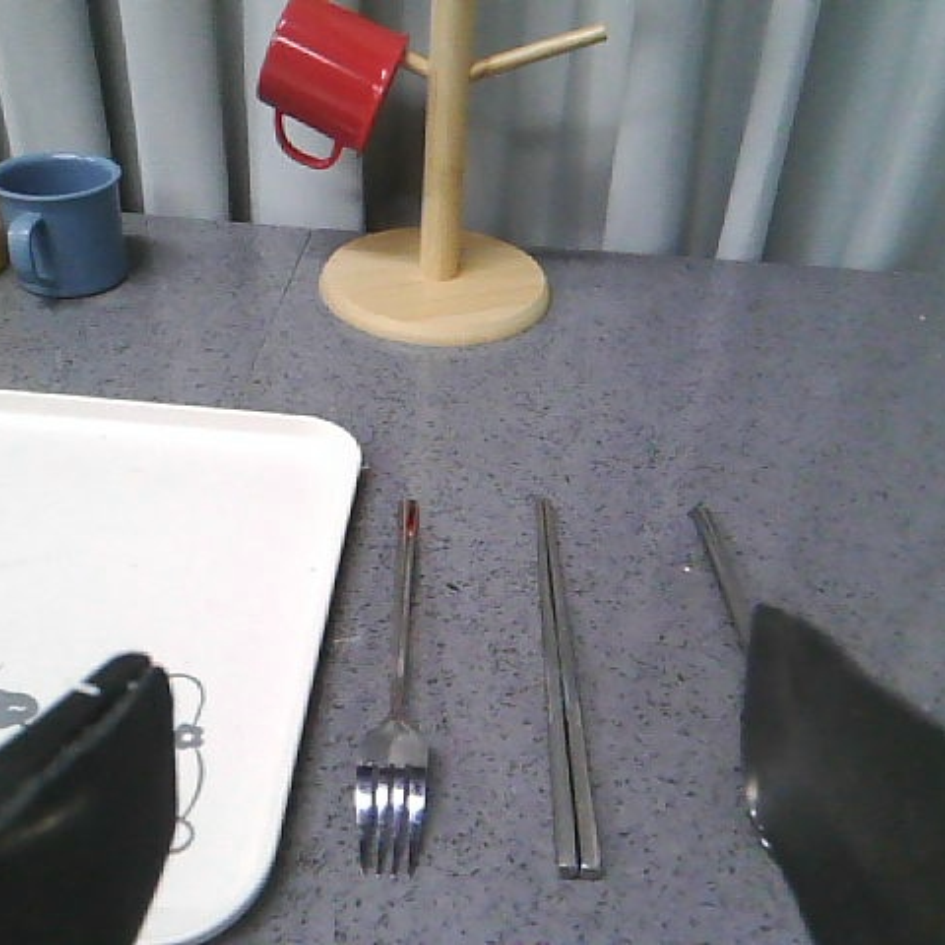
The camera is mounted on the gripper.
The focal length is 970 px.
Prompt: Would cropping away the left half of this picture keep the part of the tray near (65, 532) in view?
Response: No.

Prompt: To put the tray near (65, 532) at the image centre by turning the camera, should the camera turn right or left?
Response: Left.

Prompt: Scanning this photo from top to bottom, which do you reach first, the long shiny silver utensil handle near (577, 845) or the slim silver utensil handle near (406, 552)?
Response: The slim silver utensil handle.

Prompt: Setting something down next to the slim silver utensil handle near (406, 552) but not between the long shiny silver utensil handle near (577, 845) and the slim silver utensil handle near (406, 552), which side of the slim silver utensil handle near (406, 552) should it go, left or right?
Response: Left.

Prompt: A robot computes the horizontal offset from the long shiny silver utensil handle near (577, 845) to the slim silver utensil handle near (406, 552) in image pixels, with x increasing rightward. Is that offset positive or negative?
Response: Negative.

